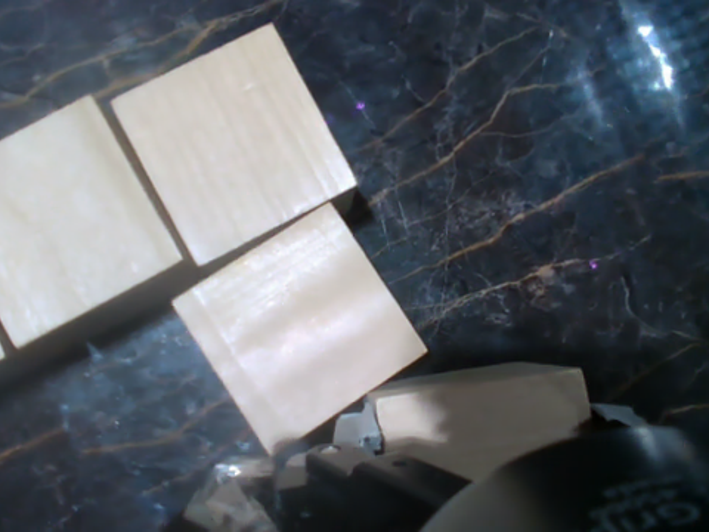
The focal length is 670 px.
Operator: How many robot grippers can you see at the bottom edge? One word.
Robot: One
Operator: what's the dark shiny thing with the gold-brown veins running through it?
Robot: It's a dark marble-look surface, like a countertop or tabletop.
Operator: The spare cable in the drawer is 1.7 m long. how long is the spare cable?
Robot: The spare cable is 1.7 m long.
Operator: Compute the depth of the block at column 302, row 340 in camera coordinates. In mm, please. Just the number.
Robot: 212
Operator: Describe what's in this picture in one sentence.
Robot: Several pale wooden blocks sit on a dark veined marble-look surface, with part of a gripper holding another block at the bottom edge.
Operator: closest to cam between the point at column 340, row 290 and the point at column 191, row 24?
Robot: point at column 340, row 290
Operator: At what distance from the camera does the point at column 141, row 454 appear? In mm, please. Just the number.
Robot: 263
